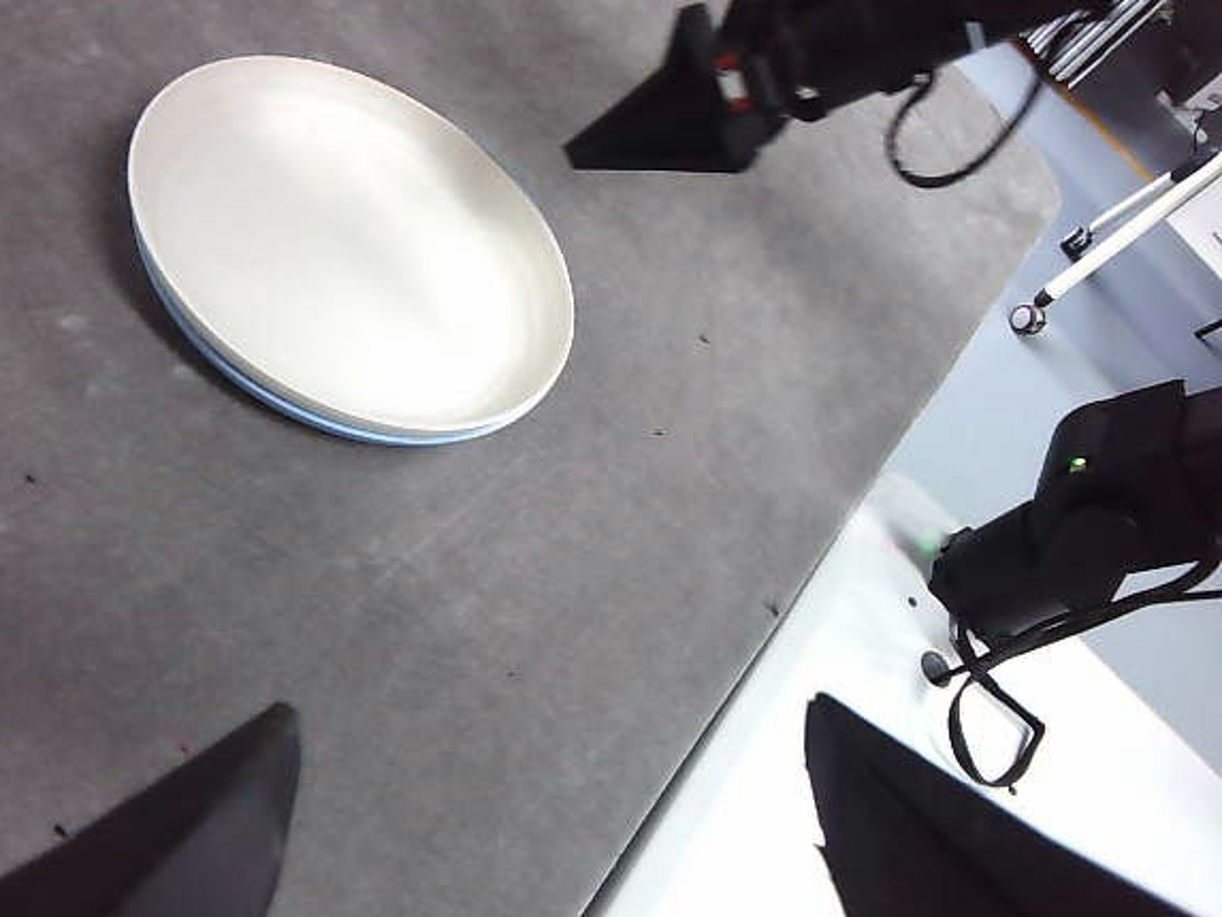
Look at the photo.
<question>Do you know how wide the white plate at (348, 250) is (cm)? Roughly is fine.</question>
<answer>About 20 centimeters, judging by the image.</answer>
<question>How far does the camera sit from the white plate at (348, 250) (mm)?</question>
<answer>Estimated at 454 millimeters.</answer>
